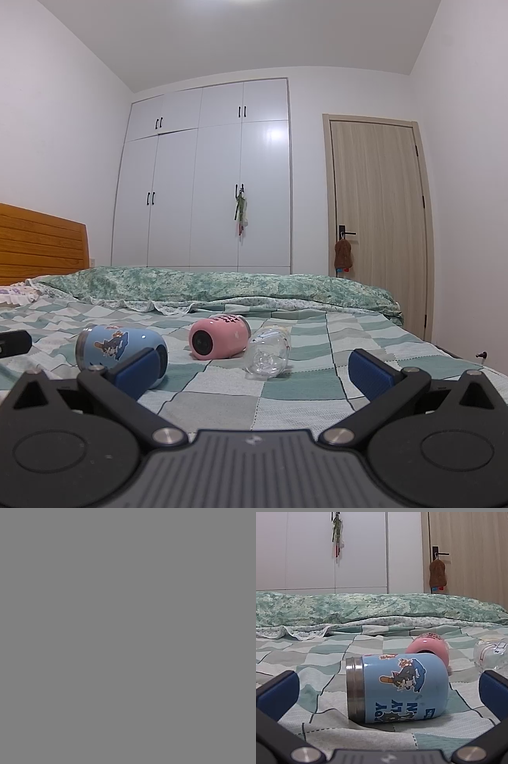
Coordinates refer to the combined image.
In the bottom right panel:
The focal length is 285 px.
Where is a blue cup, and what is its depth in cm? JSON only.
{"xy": [397, 689], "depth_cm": 29.4}
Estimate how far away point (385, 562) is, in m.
2.34
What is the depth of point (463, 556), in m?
2.40
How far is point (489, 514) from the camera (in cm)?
241.8
